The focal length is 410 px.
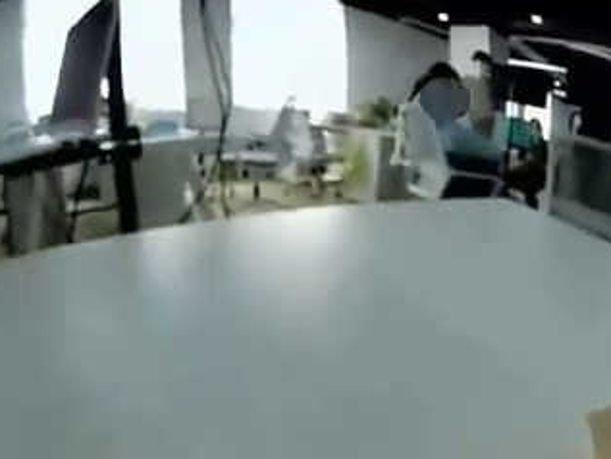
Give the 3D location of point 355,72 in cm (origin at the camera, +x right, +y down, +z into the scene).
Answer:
(76.8, -217.8, 536.2)

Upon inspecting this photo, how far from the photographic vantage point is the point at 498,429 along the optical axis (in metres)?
0.182

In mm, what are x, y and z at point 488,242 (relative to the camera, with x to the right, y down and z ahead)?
(250, 5, 520)

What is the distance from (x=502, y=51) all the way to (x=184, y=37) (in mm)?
4414

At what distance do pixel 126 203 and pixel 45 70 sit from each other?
12.074 ft

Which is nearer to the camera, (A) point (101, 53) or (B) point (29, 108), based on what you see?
(A) point (101, 53)

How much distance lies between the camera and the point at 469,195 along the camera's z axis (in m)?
2.010

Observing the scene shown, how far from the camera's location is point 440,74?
6.733 ft

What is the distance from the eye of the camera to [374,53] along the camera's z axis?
5448 millimetres

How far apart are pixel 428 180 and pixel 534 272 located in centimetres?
183.9

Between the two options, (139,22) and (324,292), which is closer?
(324,292)

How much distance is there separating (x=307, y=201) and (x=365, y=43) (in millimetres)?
2953

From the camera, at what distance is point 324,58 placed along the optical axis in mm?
5160

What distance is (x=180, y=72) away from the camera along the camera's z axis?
4232 millimetres

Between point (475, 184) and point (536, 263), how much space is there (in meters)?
1.667

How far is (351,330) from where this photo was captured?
0.876ft

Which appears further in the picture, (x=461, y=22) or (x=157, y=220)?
(x=461, y=22)

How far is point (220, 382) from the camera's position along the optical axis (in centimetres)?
20.1

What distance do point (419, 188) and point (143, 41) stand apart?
3.368 meters

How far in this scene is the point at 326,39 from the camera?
5.121m

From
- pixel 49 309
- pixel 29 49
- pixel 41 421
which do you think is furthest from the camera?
pixel 29 49

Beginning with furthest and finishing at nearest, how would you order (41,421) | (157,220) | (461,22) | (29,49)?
(461,22), (29,49), (157,220), (41,421)

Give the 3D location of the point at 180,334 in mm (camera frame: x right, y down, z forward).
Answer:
(-79, 66, 243)
